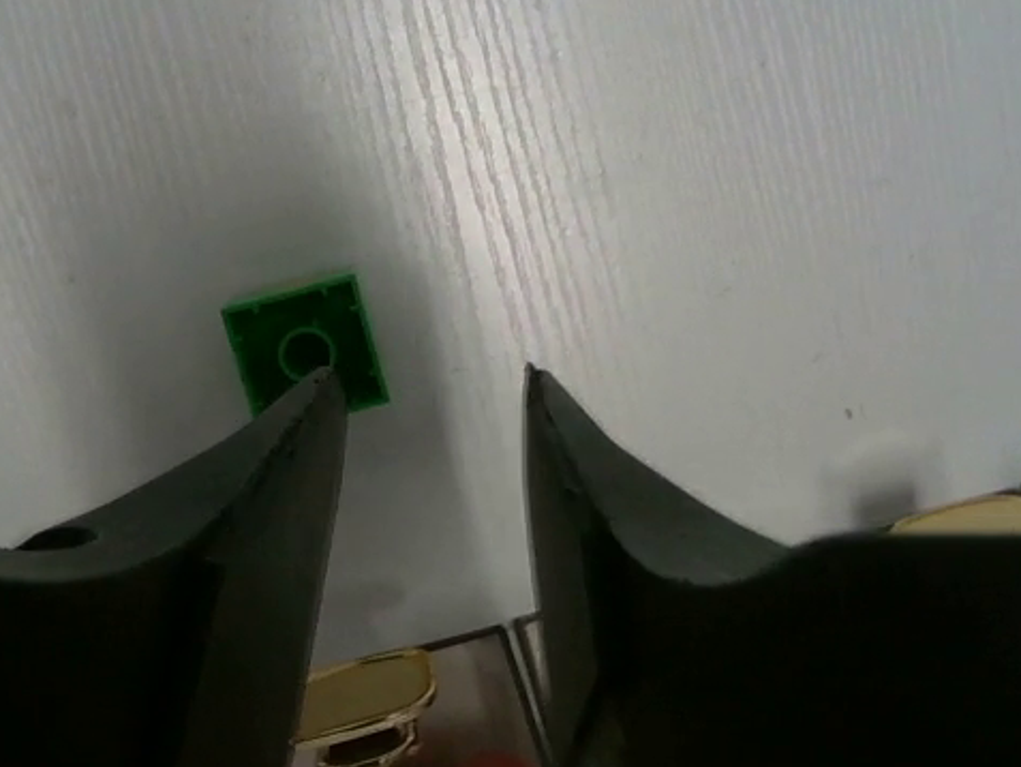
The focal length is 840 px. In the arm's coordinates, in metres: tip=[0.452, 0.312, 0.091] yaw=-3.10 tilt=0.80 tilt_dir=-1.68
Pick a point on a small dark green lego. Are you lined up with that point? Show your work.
Small dark green lego: at (287, 335)
Going straight down, the gripper lands at: (402, 333)
Error right in the image ≈ -0.029 m
Error up in the image ≈ 0.003 m
Image right, in the arm's axes = (cos(yaw), sin(yaw)) = (cos(-3.10), sin(-3.10)) = (-0.999, -0.042)
Image up, in the arm's axes = (-sin(yaw), cos(yaw)) = (0.042, -0.999)
Move = error right × image right + error up × image up = -0.029 × (-0.999, -0.042) + 0.003 × (0.042, -0.999) = (0.029, -0.002) m
Target = tip + move = (0.452, 0.312) + (0.029, -0.002) = (0.481, 0.310) m
Distance to move = √(0.029² + (-0.002)²) = 0.029 m
Lined up (within 0.02 m)? 0.029 ≥ 0.02, so no
